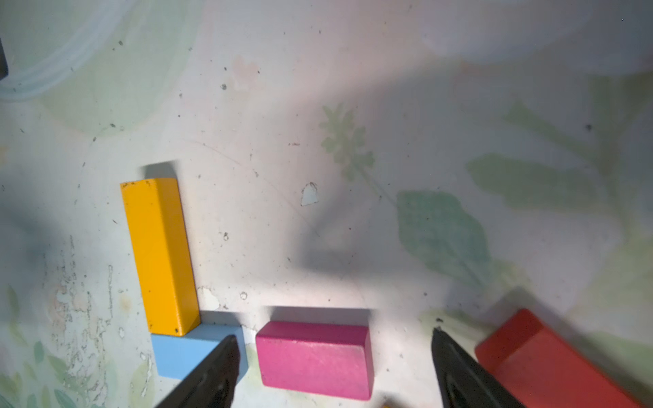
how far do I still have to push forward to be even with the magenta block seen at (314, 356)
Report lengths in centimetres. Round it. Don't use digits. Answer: one centimetre
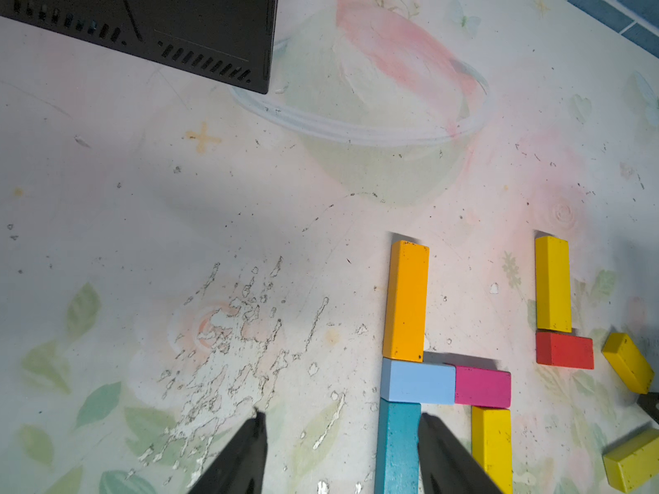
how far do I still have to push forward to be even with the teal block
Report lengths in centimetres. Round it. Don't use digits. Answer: six centimetres
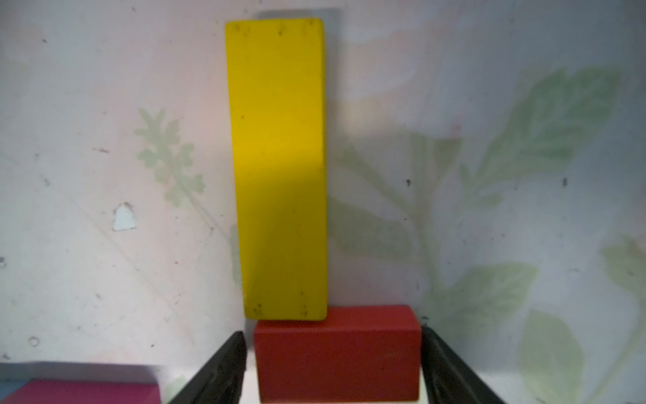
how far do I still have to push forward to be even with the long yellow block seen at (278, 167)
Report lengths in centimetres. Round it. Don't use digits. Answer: one centimetre
